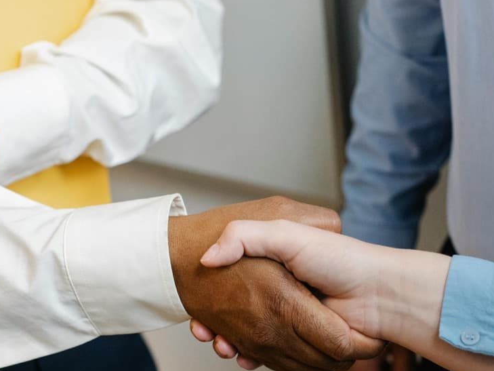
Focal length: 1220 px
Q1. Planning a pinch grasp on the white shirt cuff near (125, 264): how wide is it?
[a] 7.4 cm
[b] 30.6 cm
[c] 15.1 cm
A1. [a]

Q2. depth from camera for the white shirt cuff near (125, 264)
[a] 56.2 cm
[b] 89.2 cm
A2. [b]

